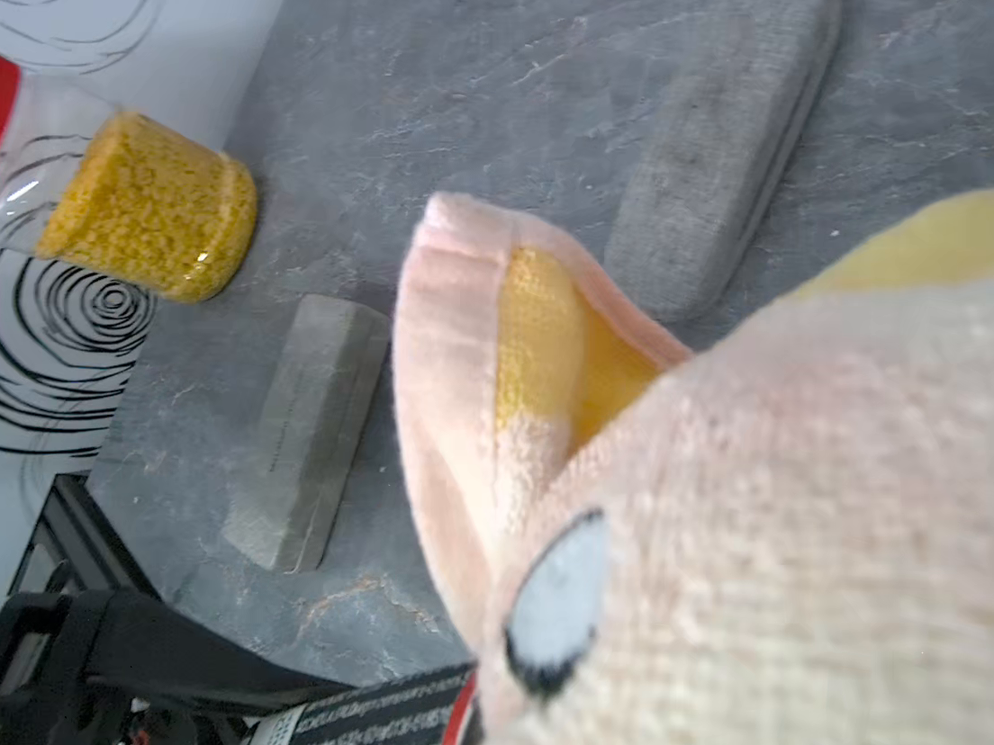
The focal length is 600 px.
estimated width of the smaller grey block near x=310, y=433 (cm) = 7
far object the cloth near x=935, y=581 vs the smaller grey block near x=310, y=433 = smaller grey block
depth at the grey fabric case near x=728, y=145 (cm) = 26
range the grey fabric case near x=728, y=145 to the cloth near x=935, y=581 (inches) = 9
